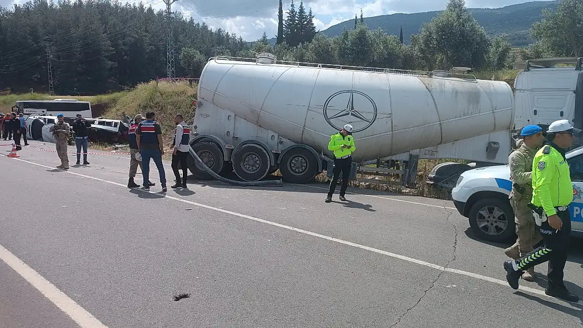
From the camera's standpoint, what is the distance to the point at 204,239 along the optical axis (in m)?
6.02

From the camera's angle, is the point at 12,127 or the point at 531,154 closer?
the point at 531,154

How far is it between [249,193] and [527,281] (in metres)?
6.27

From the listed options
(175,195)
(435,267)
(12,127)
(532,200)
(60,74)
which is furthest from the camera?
(60,74)

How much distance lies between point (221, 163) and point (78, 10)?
79610 mm

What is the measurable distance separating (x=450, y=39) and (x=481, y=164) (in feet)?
96.1

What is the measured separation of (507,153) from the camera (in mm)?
11148

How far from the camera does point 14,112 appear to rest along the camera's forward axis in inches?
1120

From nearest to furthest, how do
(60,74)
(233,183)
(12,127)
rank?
(233,183)
(12,127)
(60,74)

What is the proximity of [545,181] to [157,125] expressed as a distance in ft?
26.5

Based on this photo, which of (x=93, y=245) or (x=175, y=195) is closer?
(x=93, y=245)

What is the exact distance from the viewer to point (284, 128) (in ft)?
38.0

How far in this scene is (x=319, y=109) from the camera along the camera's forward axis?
11195 millimetres

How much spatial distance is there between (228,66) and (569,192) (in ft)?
32.6

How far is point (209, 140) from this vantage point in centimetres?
1214

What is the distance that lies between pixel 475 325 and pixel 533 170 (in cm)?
164

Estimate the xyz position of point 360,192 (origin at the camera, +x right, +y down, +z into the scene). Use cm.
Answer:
(169, 71, 1068)

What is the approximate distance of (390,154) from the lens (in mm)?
11430

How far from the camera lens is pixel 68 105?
34.2 meters

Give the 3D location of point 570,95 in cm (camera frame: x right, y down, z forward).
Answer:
(748, -183, 1160)

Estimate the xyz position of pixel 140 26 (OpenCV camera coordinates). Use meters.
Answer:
(-26.92, -24.54, 77.25)

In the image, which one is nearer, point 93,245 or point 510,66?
point 93,245

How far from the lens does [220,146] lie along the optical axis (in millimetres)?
12047
